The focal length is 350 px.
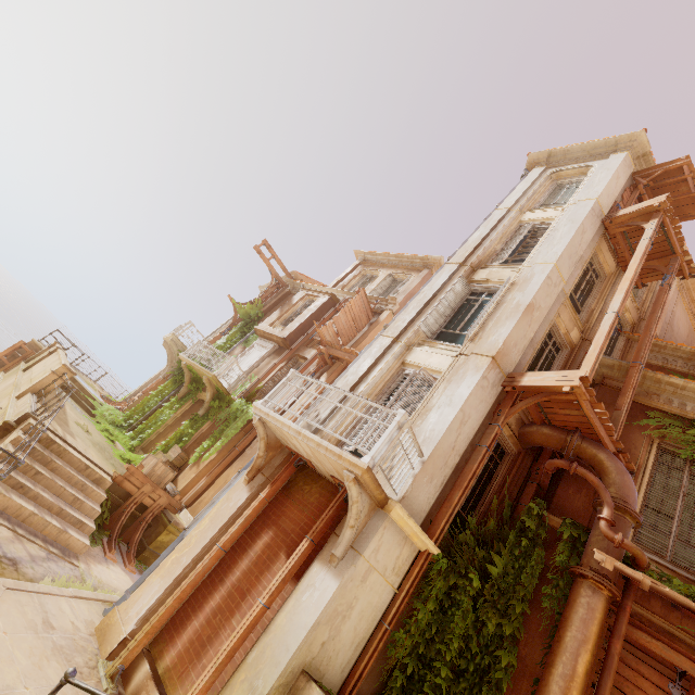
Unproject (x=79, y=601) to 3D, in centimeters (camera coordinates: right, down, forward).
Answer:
(-490, 464, 636)

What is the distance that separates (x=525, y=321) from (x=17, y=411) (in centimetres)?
1347

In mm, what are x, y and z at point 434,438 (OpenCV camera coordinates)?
(1664, 1726, 6613)

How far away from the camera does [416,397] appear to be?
7.97 meters

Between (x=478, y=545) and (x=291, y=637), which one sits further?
(x=478, y=545)

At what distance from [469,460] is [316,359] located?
10652 millimetres

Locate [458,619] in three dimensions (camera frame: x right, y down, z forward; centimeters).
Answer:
(185, 453, 579)

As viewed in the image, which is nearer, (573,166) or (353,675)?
(353,675)

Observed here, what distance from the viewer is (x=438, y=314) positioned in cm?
993

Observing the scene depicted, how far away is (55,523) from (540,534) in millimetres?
10291

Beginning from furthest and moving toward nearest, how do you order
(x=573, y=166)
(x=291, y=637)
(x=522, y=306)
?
(x=573, y=166), (x=522, y=306), (x=291, y=637)

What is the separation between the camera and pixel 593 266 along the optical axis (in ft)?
38.4

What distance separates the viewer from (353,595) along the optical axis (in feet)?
17.0

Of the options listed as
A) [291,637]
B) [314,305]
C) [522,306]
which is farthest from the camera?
[314,305]

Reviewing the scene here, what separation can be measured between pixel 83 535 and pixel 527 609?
963 cm

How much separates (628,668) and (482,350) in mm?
5808

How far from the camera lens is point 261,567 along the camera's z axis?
6.20 m

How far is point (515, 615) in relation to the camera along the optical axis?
5910 mm

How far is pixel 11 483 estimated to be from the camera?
745 cm

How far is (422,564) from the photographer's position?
5.86 metres

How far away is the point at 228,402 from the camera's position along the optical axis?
15594mm

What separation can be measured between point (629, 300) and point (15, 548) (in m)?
18.1

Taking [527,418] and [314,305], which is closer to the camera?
[527,418]
